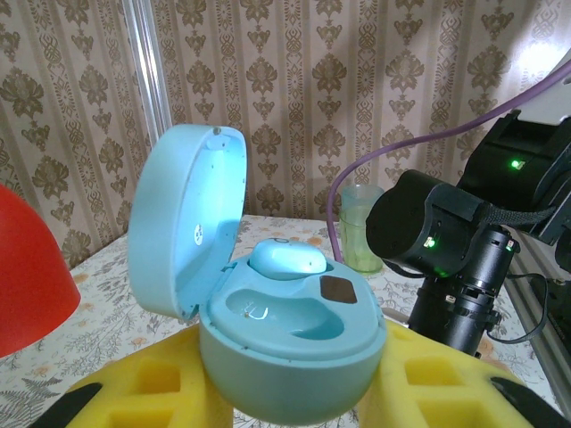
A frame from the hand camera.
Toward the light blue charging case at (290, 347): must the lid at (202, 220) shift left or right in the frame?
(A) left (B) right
B
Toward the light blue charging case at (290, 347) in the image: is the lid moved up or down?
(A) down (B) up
A
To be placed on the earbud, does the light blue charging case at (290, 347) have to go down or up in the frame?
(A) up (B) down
A
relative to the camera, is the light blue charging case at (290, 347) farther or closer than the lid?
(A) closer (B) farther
A
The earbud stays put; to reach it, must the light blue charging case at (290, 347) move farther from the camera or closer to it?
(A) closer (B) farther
B
